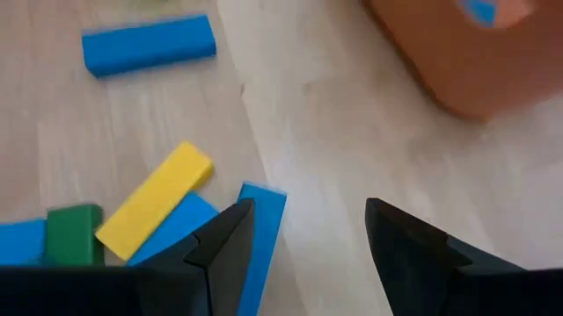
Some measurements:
Input: Which is in closer range of the fingertips, the green block seen at x=75, y=232 or the yellow block seen at x=157, y=201?
Output: The yellow block.
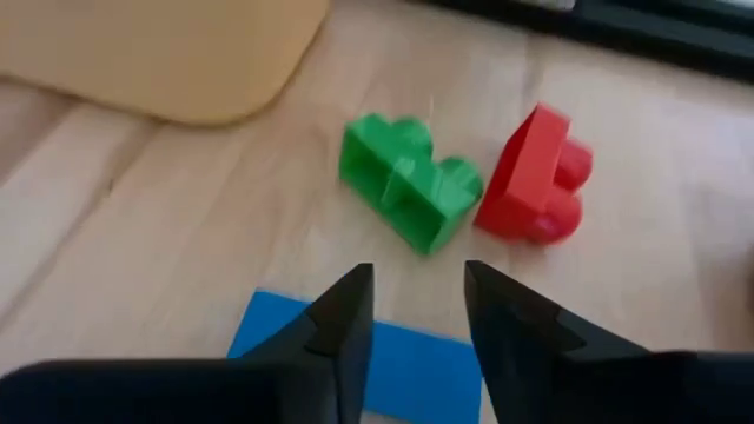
Input: Which is in closer range of the fingertips, the blue bar seen at x=399, y=359 or the red brick seen at x=536, y=177?
Output: The blue bar.
